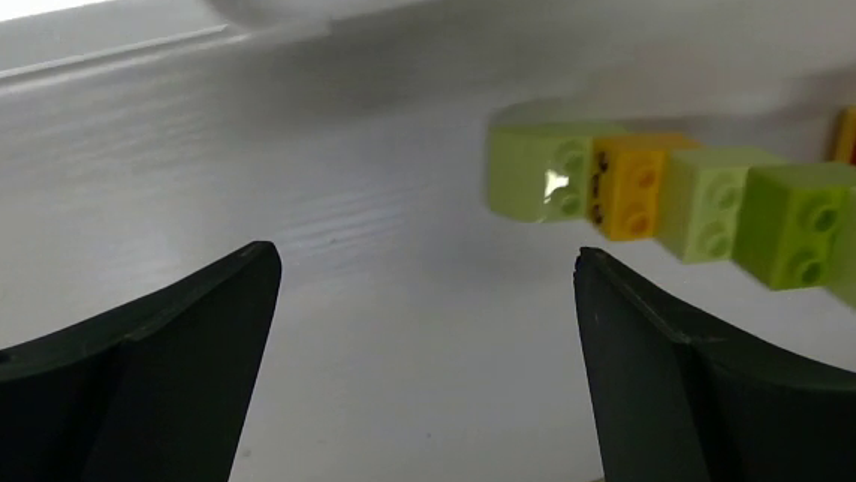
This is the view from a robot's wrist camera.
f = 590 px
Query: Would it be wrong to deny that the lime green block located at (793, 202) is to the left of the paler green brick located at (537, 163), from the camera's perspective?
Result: no
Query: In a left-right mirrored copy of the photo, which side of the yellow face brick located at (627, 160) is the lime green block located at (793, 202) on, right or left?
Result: left
